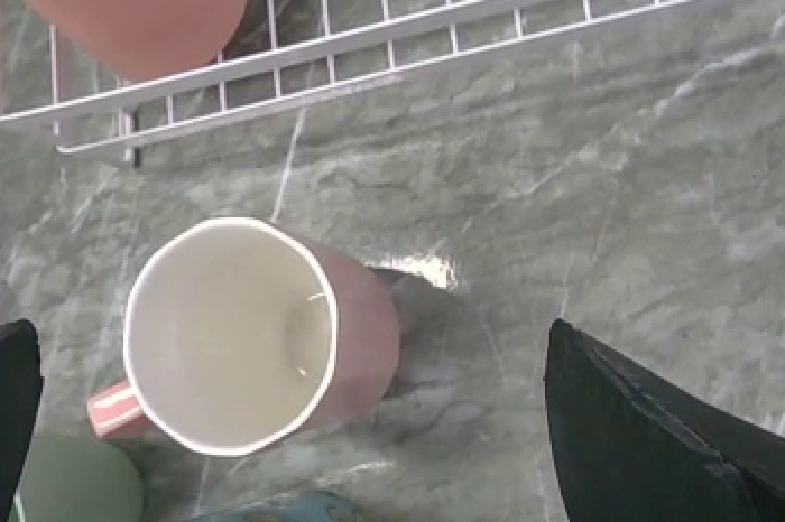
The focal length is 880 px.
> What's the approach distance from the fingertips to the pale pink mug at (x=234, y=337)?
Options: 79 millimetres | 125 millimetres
125 millimetres
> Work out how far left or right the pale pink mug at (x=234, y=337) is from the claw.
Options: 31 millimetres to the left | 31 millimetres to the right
31 millimetres to the left
